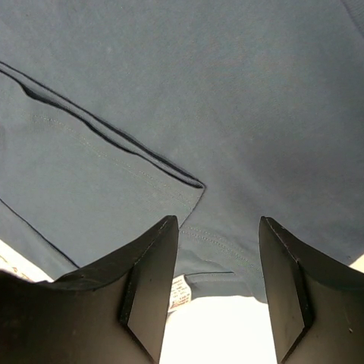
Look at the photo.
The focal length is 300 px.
how far is the white label at (x=180, y=291) in front of gripper along the direction its pointing
Roughly is fine.
Answer: 2 cm
teleop check: sideways distance from claw to the white label at (x=180, y=291)? Roughly is fine.
Answer: Left: 3 cm
